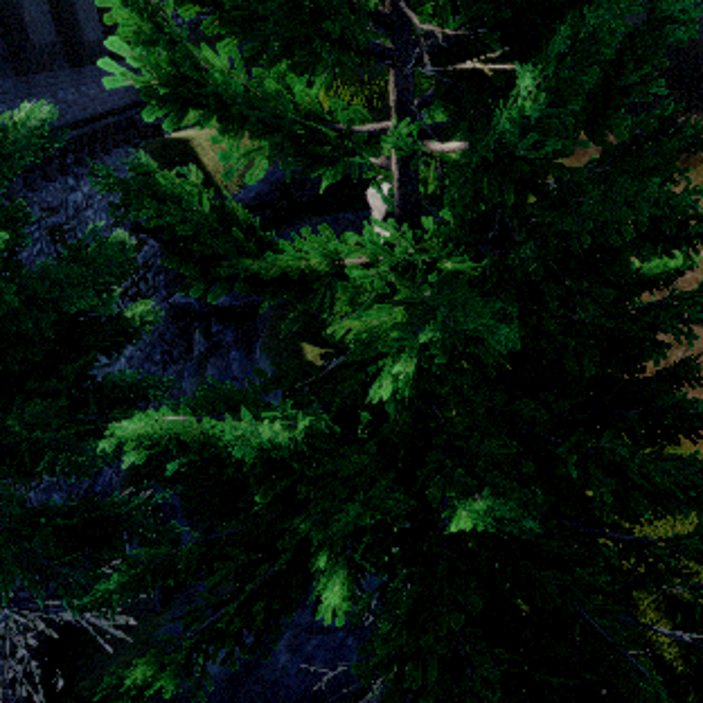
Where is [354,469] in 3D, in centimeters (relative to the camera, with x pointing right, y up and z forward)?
(5, -65, 413)

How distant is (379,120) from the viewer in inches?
640

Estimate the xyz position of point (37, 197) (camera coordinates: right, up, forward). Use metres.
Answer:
(-7.30, 3.76, 18.51)

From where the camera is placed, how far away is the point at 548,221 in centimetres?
442

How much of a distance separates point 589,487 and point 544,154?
2513 mm

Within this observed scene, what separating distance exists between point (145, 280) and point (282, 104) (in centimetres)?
2212

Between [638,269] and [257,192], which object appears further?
[257,192]

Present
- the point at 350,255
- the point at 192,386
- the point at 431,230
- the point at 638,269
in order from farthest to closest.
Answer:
the point at 192,386
the point at 638,269
the point at 350,255
the point at 431,230

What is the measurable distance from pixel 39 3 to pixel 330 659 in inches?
598

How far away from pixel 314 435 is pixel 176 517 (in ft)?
38.1

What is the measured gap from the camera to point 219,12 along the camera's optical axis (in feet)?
13.8

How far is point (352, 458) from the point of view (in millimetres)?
4075

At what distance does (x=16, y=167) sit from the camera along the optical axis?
8.30 meters

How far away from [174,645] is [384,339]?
8.63 ft

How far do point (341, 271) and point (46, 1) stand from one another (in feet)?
51.3

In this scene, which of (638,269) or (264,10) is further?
(638,269)

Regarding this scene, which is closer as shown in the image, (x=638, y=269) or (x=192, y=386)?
(x=638, y=269)

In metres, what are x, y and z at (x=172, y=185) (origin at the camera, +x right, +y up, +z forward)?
(-1.23, 1.20, 5.37)

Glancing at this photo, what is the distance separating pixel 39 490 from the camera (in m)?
17.6

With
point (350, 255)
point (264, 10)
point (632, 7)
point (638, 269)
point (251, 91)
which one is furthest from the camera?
point (638, 269)

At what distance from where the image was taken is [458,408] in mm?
4531

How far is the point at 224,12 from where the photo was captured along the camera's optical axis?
4149mm

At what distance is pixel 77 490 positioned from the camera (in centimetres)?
1880
